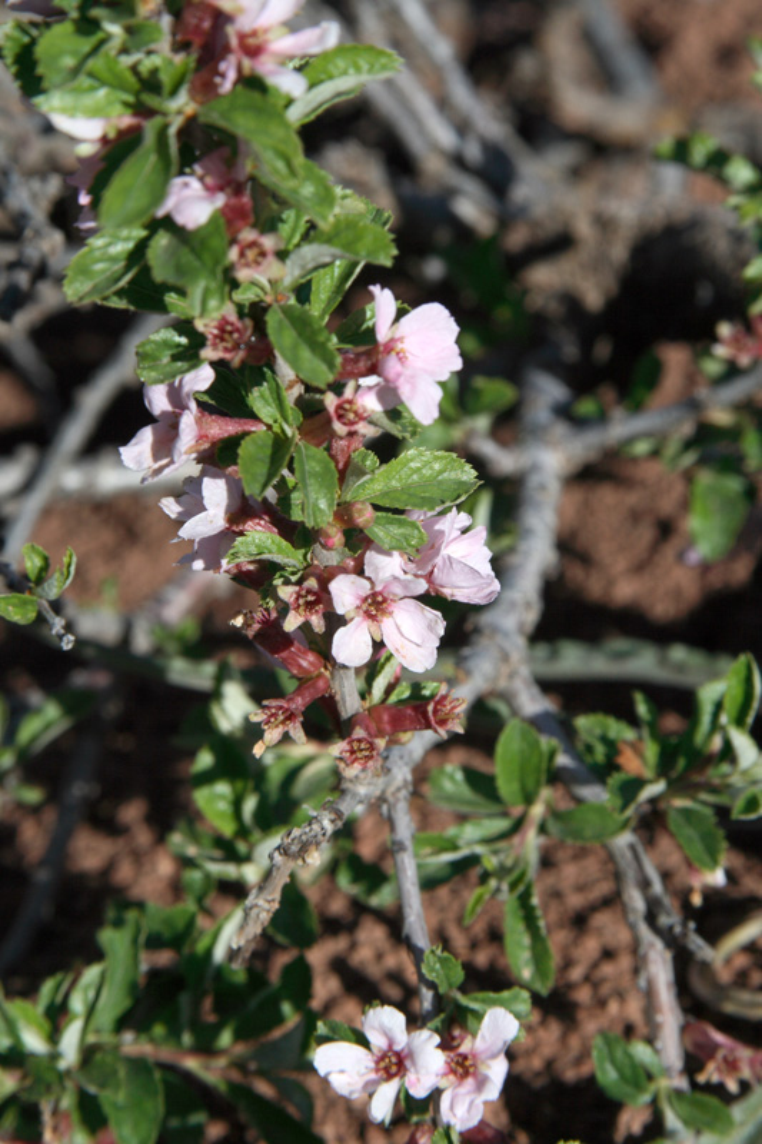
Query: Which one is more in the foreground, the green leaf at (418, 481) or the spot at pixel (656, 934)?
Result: green leaf at (418, 481)
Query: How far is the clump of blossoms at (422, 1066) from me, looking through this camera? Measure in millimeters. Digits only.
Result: 155
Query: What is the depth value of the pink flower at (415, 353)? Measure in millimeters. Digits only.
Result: 153
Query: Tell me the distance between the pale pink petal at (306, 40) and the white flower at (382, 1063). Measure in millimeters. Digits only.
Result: 113
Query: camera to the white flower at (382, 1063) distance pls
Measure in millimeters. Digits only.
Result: 160
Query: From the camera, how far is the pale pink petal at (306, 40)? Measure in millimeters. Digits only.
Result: 140
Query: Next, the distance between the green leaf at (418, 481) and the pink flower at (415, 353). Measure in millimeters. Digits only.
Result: 16
